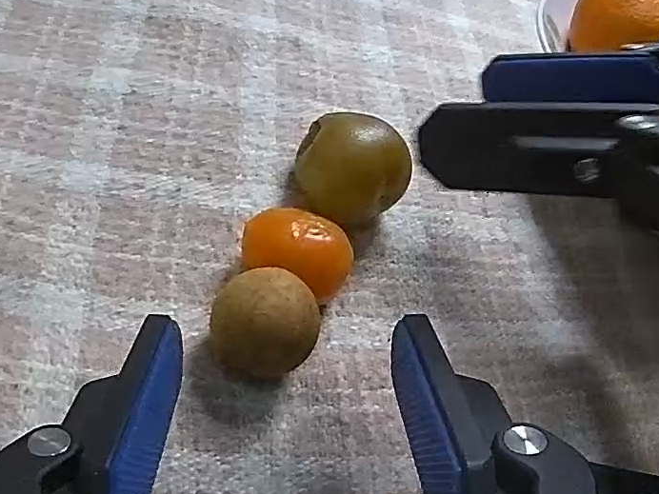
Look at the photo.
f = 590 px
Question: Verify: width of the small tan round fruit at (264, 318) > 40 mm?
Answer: no

